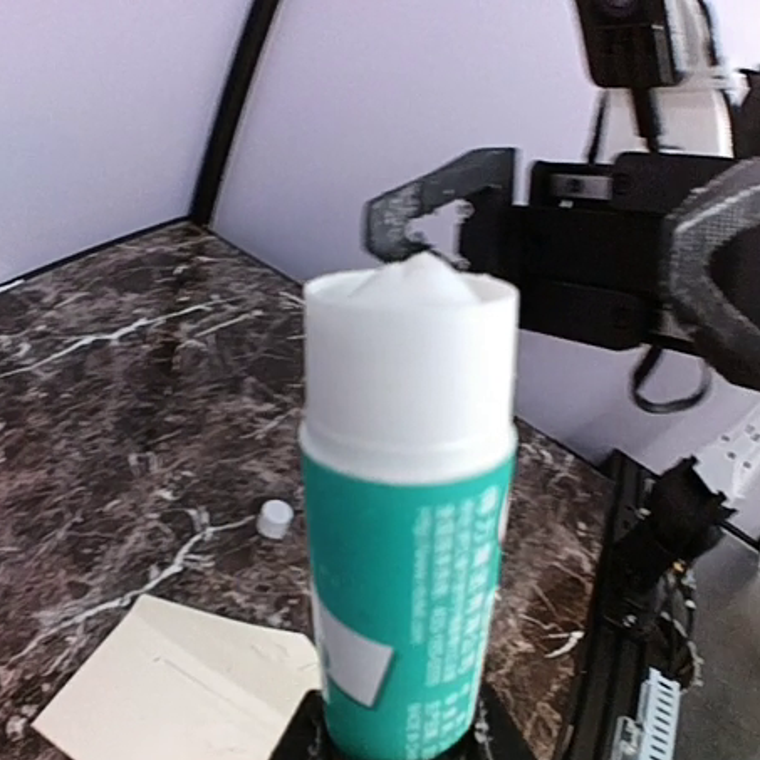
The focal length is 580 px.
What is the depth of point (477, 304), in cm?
5.1
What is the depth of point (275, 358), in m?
0.633
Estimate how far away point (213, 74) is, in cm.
69.0
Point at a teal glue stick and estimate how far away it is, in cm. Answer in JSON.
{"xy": [410, 343], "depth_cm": 5.0}
